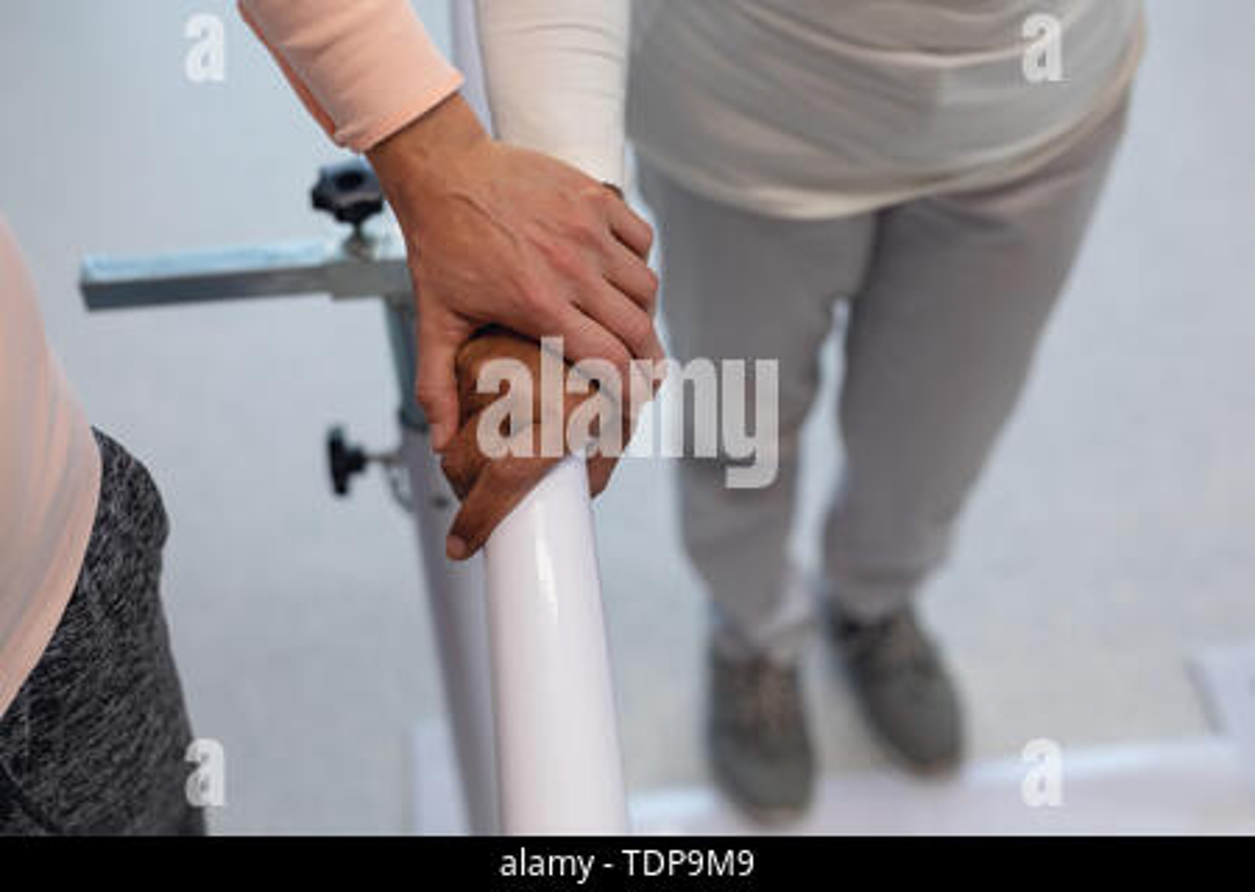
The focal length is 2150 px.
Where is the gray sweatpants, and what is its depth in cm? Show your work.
Position in the image: (893, 380)
Edge pixels: (715, 614), (1122, 107)
Size in pixels = sqrt((1122 - 715)**2 + (614 - 107)**2) = 650 px
Real size ~ 69.0 cm
Depth = focal length * real size / size in pixels = 2150 * 69.0 / 650 = 228.2 cm
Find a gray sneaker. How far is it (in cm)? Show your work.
Position in the image: (759, 737)
Edge pixels: (737, 659), (782, 820)
Size in pixels = sqrt((782 - 737)**2 + (820 - 659)**2) = 167 px
Real size ~ 22.8 cm
Depth = focal length * real size / size in pixels = 2150 * 22.8 / 167 = 293.5 cm
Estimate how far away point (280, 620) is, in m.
3.025
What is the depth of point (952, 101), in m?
1.952
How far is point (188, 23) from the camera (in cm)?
183.8
